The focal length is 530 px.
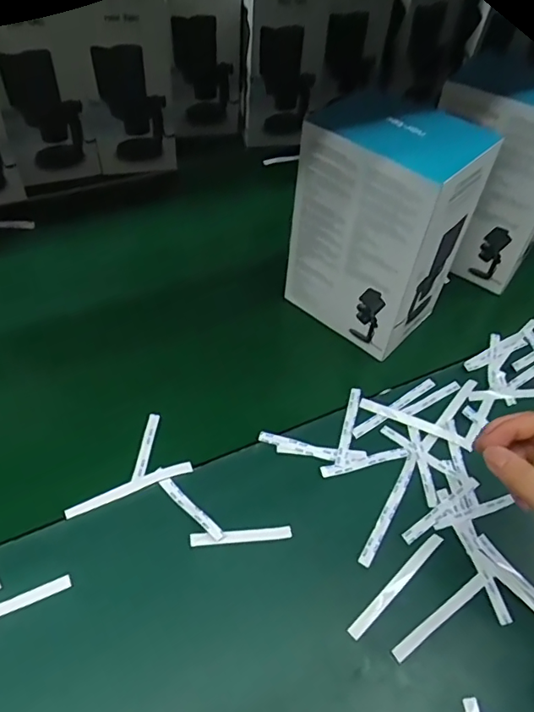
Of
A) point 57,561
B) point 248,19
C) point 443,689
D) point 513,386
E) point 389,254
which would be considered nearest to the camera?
point 443,689

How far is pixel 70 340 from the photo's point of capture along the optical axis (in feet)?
2.48

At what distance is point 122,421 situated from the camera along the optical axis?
0.75 m

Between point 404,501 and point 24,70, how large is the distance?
0.69m

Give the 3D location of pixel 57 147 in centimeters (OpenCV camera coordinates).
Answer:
(-30.5, -30.3, 77.4)

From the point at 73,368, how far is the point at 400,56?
2.388ft

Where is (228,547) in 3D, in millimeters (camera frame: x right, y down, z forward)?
(-33, 163, 454)

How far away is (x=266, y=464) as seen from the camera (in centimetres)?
51.0

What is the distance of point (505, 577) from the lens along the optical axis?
449 millimetres

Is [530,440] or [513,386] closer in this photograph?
[530,440]

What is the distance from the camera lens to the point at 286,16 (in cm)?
74.7

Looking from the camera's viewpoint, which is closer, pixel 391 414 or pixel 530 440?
pixel 530 440

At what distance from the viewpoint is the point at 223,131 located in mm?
898

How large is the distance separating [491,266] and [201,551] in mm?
486

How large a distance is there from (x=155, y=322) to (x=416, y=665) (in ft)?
1.69

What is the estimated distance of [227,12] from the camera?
2.529 feet

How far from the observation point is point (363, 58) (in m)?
0.86

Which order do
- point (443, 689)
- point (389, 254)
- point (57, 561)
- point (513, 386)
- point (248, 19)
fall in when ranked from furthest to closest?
point (248, 19), point (513, 386), point (389, 254), point (57, 561), point (443, 689)

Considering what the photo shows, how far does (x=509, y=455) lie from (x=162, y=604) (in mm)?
290

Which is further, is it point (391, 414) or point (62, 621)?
point (391, 414)

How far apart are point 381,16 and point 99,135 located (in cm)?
46.9

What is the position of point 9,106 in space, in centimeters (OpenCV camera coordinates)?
(-33.6, -32.5, 69.5)

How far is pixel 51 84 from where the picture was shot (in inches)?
27.67
